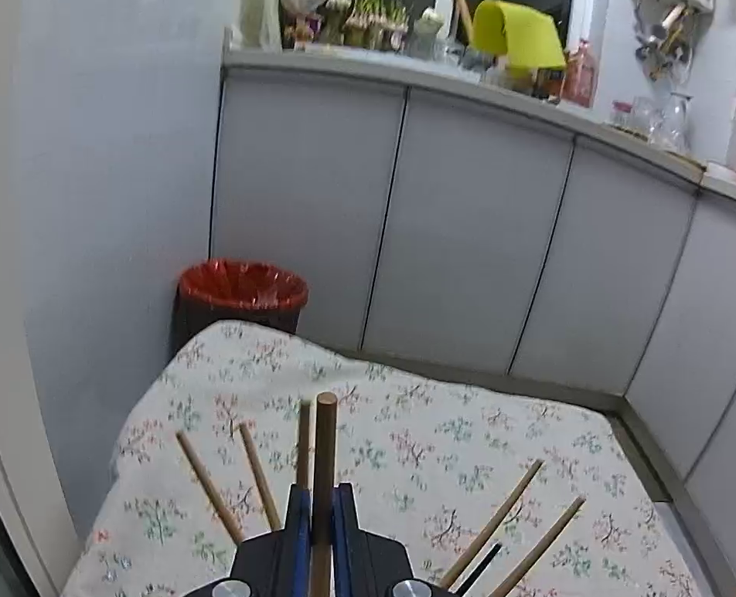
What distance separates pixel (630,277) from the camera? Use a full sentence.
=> Pixel (630,277) is at a depth of 111.7 cm.
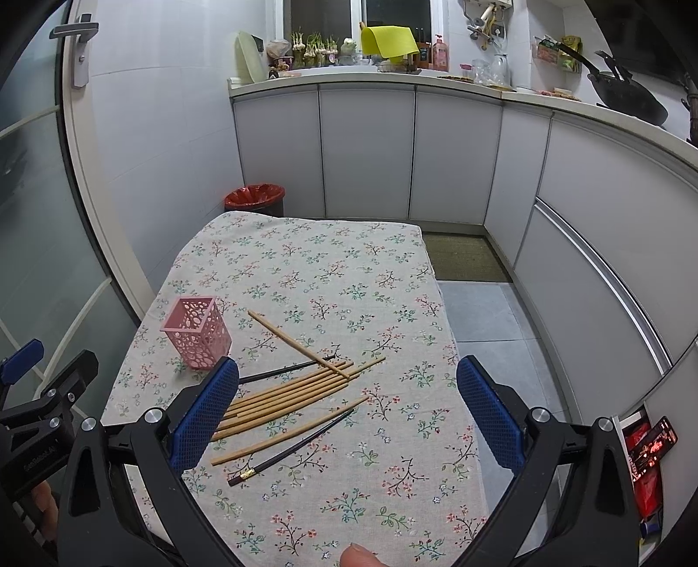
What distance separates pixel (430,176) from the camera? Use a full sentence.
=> Pixel (430,176) is at a depth of 110.7 cm.
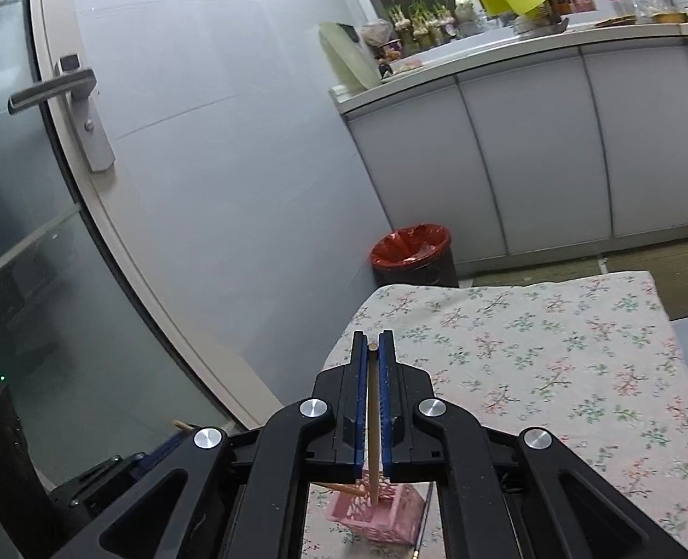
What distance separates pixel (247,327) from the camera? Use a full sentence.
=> Pixel (247,327) is at a depth of 66.3 cm.
